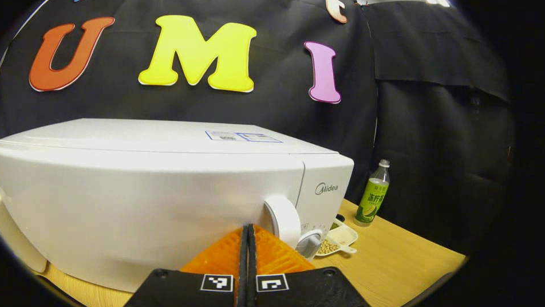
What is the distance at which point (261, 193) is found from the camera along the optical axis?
5.16 inches

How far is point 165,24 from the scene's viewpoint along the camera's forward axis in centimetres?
35.3

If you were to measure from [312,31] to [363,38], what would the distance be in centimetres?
44.0

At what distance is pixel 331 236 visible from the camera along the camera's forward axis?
0.361 m

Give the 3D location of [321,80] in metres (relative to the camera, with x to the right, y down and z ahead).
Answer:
(0.196, -0.314, 0.636)

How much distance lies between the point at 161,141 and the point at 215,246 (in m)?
0.105

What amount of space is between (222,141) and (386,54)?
111.6 cm

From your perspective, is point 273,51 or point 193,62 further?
point 273,51

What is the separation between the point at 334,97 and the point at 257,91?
0.317 meters

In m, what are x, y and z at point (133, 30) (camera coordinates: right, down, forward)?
(-0.401, -0.423, 0.300)

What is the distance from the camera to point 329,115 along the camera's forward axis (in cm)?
70.9

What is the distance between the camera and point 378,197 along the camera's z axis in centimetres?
39.4

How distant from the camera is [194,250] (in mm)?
119

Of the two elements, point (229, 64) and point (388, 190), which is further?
point (388, 190)

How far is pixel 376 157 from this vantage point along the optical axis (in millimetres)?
899

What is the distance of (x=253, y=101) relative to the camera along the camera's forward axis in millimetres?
543

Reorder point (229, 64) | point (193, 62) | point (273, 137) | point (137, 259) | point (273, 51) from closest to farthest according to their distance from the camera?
point (137, 259)
point (273, 137)
point (193, 62)
point (229, 64)
point (273, 51)

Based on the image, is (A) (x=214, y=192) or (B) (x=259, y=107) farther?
(B) (x=259, y=107)

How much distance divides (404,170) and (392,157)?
10.9 cm

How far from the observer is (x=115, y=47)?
0.288 meters

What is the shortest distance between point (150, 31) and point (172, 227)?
0.603 meters

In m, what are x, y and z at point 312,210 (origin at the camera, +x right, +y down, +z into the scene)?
(0.040, 0.061, 0.164)

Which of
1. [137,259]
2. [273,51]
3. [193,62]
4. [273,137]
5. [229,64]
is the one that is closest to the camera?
[137,259]
